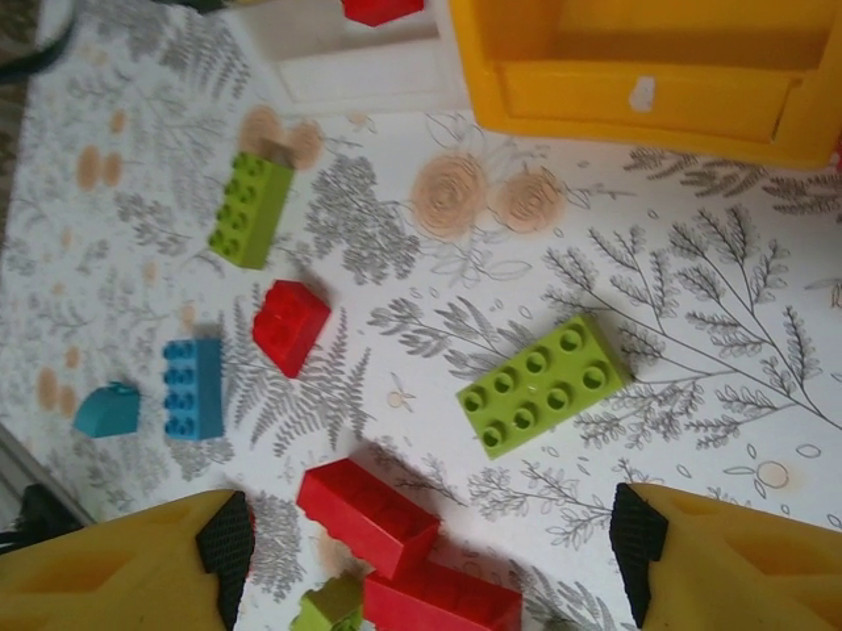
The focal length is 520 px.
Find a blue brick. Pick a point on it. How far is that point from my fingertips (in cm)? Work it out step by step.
Where the fingertips would meet: pixel (431, 510), depth: about 9.3 cm
Blue brick: pixel (194, 360), depth: about 31.9 cm
Ahead = object depth - fingertip depth = 31.9 - 9.3 = 22.6 cm
Right of the fingertips: about -14.5 cm
Down from the fingertips: about -0.7 cm
Distance = sqrt(ahead^2 + right^2 + down^2) = sqrt(22.6^2 + (-14.5)^2 + (-0.7)^2) = 26.9 cm
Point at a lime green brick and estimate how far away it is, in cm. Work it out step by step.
Position in the image: (569, 371)
Edges: (475, 429), (608, 345)
Span in the image = sqrt((608 - 475)^2 + (429 - 345)^2) = 157 px
Actual span: about 6.4 cm
Distance = focal length * actual span / span in the image = 520 * 6.4 / 157 = 21.2 cm
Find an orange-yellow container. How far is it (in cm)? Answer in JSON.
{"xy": [732, 79], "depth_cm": 14.8}
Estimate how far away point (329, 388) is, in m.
0.284
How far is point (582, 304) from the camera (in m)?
0.213
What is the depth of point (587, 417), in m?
0.210
